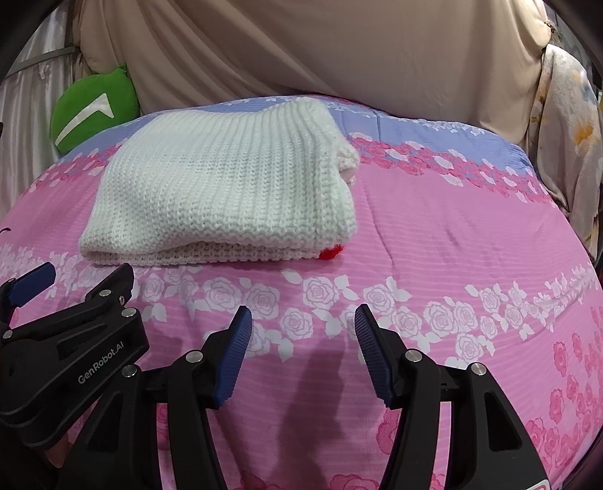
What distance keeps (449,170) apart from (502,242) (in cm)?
13.3

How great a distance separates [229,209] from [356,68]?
0.464m

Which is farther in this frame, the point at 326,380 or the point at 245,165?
the point at 245,165

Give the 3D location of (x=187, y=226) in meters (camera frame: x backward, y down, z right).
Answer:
(-0.140, -0.019, -0.077)

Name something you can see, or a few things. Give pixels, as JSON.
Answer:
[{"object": "floral cloth", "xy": [569, 151]}]

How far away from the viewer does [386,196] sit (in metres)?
0.223

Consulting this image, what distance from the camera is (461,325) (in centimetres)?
14.6

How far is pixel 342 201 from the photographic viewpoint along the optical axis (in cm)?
14.0

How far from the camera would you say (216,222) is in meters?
0.139

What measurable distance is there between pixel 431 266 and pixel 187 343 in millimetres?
197

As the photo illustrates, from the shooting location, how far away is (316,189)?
14.3 cm

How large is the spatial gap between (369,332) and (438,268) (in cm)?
12.3

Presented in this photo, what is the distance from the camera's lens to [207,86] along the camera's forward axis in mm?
469

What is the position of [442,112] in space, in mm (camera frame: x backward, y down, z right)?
(-397, -332, 321)

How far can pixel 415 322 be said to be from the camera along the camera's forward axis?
150 mm

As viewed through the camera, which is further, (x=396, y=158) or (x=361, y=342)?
(x=396, y=158)

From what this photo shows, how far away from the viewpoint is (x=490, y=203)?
247 millimetres

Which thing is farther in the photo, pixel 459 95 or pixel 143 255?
pixel 459 95
